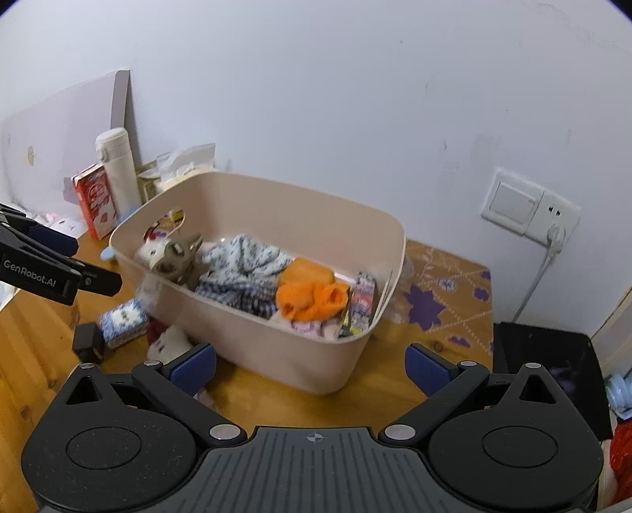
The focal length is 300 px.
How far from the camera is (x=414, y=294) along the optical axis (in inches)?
15.00

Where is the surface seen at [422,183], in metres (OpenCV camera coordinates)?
(0.180, -0.125, 0.467)

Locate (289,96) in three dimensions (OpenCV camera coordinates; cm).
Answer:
(-4.3, -25.6, 42.1)

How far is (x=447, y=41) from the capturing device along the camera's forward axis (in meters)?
0.34

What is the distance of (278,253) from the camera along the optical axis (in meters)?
0.39

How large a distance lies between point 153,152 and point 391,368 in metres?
0.58

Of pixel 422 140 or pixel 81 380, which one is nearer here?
pixel 81 380

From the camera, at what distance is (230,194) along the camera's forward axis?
0.39 meters

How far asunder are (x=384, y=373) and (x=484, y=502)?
0.904ft

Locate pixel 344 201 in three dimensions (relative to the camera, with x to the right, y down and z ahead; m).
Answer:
(0.033, -0.065, 0.342)

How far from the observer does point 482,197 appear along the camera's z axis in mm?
446

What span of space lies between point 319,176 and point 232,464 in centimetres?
49.0

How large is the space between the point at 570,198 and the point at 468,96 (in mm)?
258

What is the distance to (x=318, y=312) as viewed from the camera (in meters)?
0.27

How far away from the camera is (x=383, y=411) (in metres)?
0.26

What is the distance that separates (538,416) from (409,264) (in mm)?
392

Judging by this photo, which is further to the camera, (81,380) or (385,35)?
(385,35)

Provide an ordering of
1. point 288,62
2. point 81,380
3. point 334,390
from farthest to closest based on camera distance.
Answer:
1. point 288,62
2. point 334,390
3. point 81,380

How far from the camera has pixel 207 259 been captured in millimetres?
323

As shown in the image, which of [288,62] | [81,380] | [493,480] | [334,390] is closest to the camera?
[493,480]

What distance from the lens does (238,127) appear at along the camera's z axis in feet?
1.49

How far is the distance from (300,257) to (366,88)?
0.29 m
